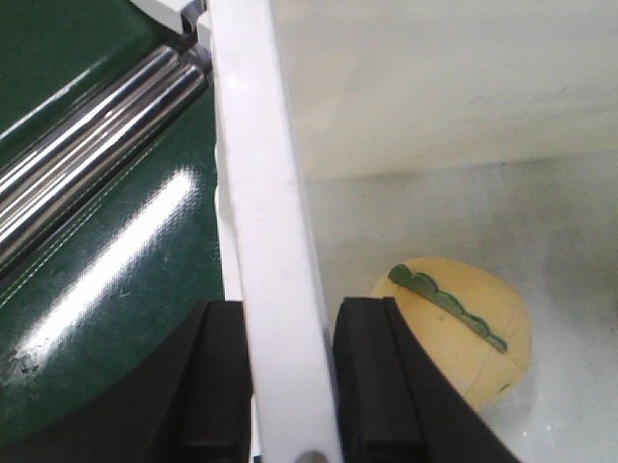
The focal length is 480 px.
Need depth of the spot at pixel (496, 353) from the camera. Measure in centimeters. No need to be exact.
About 23 cm
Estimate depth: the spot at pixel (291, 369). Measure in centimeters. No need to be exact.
About 8 cm
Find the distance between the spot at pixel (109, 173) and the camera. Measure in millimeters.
About 455 mm
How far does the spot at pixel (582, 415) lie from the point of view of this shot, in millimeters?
About 306 mm
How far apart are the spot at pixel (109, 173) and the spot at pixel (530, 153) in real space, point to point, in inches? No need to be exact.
About 14 in
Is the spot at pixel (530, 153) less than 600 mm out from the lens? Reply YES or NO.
YES
